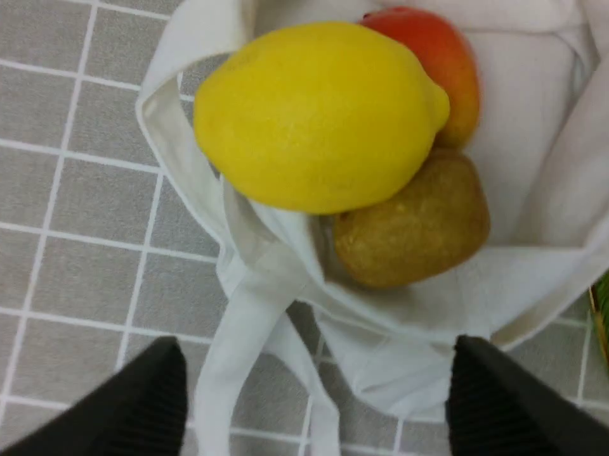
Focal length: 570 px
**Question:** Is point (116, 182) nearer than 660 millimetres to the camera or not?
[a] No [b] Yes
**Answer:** b

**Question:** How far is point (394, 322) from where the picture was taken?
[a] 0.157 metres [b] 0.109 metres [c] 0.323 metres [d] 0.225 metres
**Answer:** d

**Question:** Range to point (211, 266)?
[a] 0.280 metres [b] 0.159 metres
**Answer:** a

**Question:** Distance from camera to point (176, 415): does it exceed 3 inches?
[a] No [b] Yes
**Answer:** b

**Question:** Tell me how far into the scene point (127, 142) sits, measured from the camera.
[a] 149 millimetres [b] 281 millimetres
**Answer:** b

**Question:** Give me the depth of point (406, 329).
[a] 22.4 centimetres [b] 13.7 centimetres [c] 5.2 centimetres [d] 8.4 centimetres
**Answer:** a

